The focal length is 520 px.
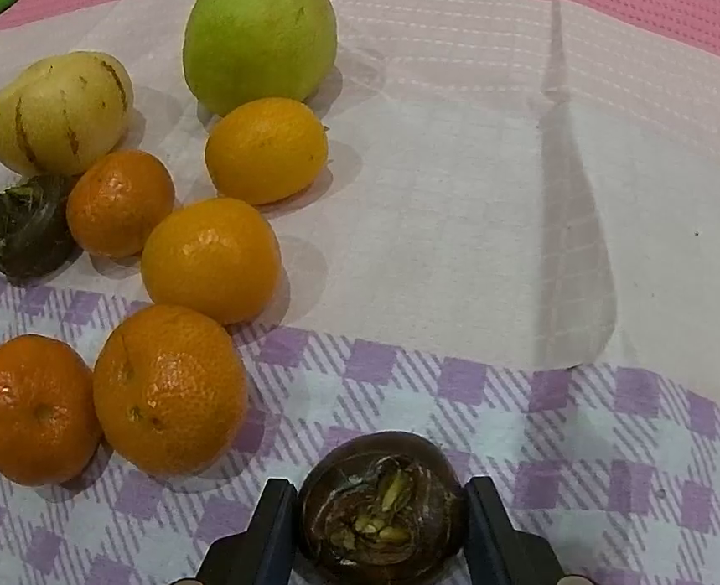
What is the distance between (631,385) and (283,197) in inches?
4.80

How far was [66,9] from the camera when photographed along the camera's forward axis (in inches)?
12.99

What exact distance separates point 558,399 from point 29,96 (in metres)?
0.207

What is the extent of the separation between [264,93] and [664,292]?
0.155 metres

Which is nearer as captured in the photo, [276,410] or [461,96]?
[276,410]

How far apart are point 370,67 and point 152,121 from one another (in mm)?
100

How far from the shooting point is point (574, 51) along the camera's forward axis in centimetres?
22.4

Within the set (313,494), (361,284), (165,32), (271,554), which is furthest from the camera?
(165,32)

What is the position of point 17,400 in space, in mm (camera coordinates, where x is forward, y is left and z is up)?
(106, 86, -24)

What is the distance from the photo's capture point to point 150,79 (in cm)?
23.5

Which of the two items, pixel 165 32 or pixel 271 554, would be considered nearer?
pixel 271 554

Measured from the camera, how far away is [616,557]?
0.095 m

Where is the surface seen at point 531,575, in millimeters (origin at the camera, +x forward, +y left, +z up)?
(75, -29, -47)

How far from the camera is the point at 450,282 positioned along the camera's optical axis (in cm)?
15.4

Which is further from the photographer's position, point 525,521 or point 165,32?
point 165,32

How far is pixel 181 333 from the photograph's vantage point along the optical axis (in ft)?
0.367

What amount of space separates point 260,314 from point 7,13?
48.3cm

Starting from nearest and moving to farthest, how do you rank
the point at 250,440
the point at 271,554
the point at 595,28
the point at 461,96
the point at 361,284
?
the point at 271,554 < the point at 250,440 < the point at 361,284 < the point at 461,96 < the point at 595,28

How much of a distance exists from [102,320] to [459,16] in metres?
0.230

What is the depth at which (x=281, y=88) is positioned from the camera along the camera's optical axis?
182 millimetres

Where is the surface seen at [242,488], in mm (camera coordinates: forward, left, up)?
(124, 31, -50)

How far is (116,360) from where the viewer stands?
0.363ft

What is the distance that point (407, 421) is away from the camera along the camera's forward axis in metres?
0.131
